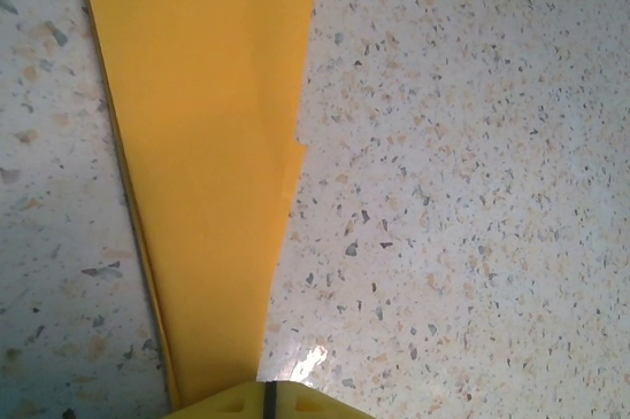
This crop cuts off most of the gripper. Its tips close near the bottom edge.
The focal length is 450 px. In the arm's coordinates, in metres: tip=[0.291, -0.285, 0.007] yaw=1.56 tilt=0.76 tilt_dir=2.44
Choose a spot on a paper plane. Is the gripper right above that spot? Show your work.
Paper plane: pixel (210, 177)
Going straight down, the gripper lands at: (259, 405)
Offset right in the picture ≈ -0.014 m
Offset up in the picture ≈ 0.048 m
Picture right, in the arm's axes = (cos(yaw), sin(yaw)) = (cos(1.56), sin(1.56)) = (0.011, 1.000)
Picture up, in the arm's axes = (-sin(yaw), cos(yaw)) = (-1.000, 0.011)
Move = offset right · picture right + offset up · picture up = -0.014 · (0.011, 1.000) + 0.048 · (-1.000, 0.011) = (-0.048, -0.013) m
New position = tip + move = (0.291, -0.285) + (-0.048, -0.013) = (0.243, -0.298) m
Length of the move = √((-0.048)² + (-0.013)²) = 0.050 m
Lined up (within 0.02 m)? 0.050 ≥ 0.02, so no
